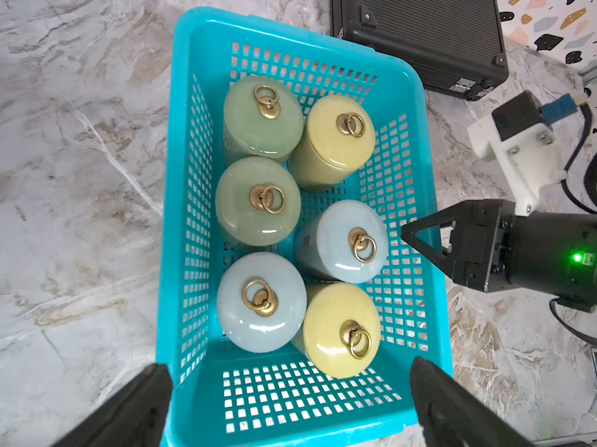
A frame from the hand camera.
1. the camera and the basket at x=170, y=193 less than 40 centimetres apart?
yes
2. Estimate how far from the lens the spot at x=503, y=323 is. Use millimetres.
415 millimetres
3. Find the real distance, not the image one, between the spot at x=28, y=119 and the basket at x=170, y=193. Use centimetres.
21.3 centimetres
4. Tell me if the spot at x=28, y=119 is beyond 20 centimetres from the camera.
yes
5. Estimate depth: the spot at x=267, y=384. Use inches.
9.2 inches
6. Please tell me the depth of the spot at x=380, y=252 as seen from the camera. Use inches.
9.7 inches
